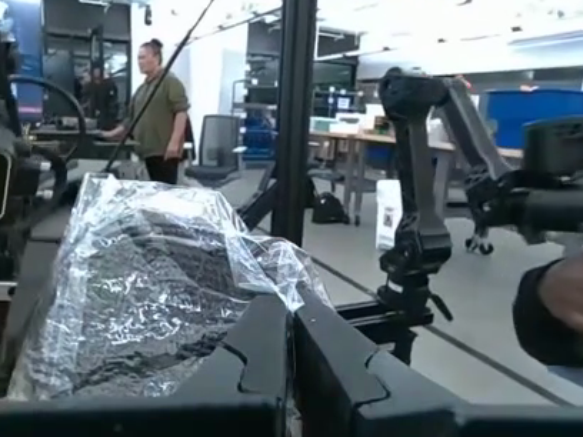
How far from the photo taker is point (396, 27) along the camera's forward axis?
18.276ft

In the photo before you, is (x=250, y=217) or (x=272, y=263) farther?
(x=250, y=217)

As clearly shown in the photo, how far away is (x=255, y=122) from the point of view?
17.630 ft

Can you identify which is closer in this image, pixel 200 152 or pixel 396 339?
pixel 396 339

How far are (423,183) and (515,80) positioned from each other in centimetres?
556.9

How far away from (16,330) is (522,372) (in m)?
2.58

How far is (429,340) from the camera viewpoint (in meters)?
2.60

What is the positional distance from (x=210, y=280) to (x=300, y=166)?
49.5 cm

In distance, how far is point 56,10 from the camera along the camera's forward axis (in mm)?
5161

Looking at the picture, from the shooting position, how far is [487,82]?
18.327 feet

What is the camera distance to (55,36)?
513.0 centimetres

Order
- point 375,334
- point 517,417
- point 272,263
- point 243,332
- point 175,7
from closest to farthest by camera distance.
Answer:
point 517,417 < point 243,332 < point 272,263 < point 375,334 < point 175,7

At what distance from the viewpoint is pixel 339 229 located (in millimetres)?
4738

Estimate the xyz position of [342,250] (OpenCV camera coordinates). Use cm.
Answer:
(41.6, 27.4, 398.9)

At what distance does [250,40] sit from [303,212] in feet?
17.01

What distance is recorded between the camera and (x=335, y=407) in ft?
0.23

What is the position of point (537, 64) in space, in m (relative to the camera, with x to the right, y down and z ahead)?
(2.738, -1.719, 5.491)
